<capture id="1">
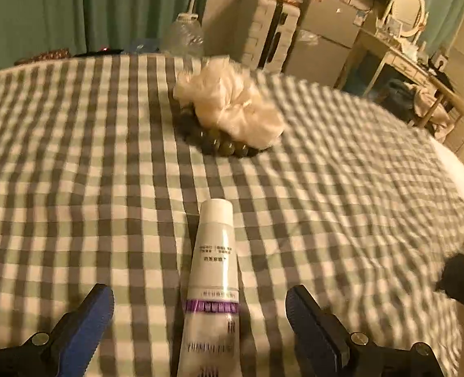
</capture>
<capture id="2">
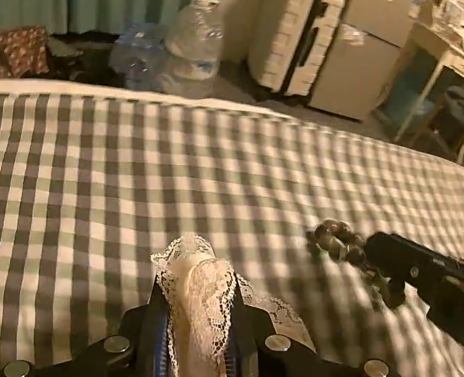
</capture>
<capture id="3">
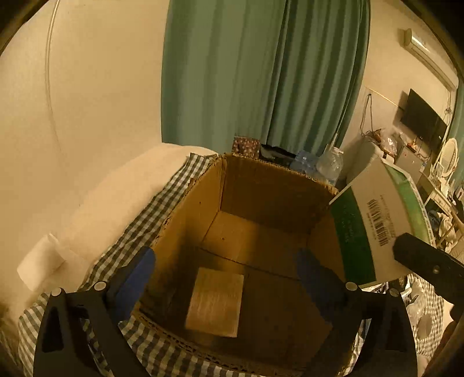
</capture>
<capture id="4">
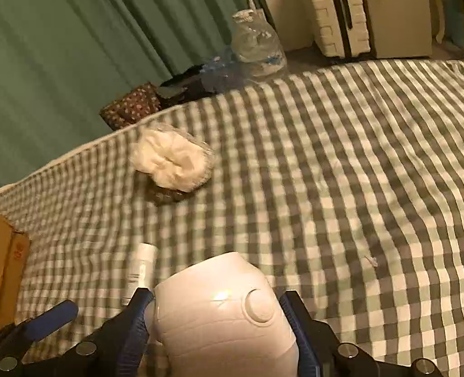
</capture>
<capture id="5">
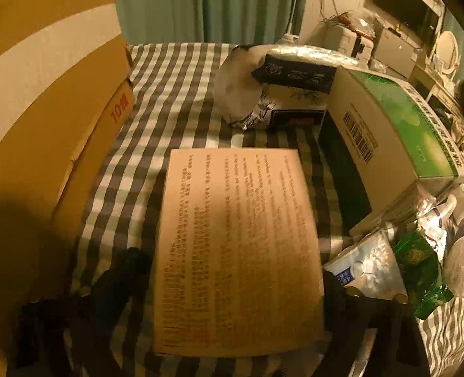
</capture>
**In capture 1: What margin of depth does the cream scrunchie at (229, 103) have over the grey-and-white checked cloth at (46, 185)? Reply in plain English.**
The camera's distance to the cream scrunchie at (229, 103) is greater than its distance to the grey-and-white checked cloth at (46, 185) by 0.054 m.

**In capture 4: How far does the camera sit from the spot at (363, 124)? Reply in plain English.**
The estimated depth of the spot at (363, 124) from the camera is 0.245 m.

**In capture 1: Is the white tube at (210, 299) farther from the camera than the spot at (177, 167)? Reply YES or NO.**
NO.

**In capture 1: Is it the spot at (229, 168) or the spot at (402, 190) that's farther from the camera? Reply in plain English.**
Given the spot at (229, 168) and the spot at (402, 190), the farther one from the lens is the spot at (402, 190).

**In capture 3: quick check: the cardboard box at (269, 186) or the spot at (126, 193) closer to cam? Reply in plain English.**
Between the cardboard box at (269, 186) and the spot at (126, 193), the one more in the foreground is the cardboard box at (269, 186).

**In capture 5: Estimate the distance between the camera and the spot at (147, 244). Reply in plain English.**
The estimated depth of the spot at (147, 244) from the camera is 0.107 m.

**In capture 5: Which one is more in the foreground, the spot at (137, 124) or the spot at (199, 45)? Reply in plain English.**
Comparing the spot at (137, 124) with the spot at (199, 45), the nearer to the camera is the spot at (137, 124).

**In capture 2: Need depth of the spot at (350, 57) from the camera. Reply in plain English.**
Looking through the camera, the spot at (350, 57) is about 1.370 m away.

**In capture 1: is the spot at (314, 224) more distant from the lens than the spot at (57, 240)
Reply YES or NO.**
YES.

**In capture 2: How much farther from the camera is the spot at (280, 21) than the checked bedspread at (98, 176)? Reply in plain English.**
The spot at (280, 21) is more remote from the camera than the checked bedspread at (98, 176) by 1.066 m.

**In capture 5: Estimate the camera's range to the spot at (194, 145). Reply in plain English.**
Seen from the camera, the spot at (194, 145) lies at a depth of 0.150 m.

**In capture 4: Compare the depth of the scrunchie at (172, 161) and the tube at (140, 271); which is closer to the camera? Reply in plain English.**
In the comparison between the scrunchie at (172, 161) and the tube at (140, 271), the closer to the camera is the tube.

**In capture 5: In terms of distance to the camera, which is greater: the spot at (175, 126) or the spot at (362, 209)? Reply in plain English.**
Comparing how far the spot at (175, 126) and the spot at (362, 209) are from the camera, the farther is the spot at (175, 126).

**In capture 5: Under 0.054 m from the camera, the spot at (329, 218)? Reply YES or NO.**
NO.

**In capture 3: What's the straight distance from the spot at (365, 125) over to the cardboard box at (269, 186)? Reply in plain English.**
Going straight from the spot at (365, 125) to the cardboard box at (269, 186) covers 1.776 m.

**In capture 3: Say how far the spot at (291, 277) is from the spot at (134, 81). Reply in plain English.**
Straight-line distance, the spot at (291, 277) to the spot at (134, 81): 0.545 m.

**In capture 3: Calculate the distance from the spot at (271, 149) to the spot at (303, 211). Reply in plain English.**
The actual distance between the spot at (271, 149) and the spot at (303, 211) is close to 1.763 m.

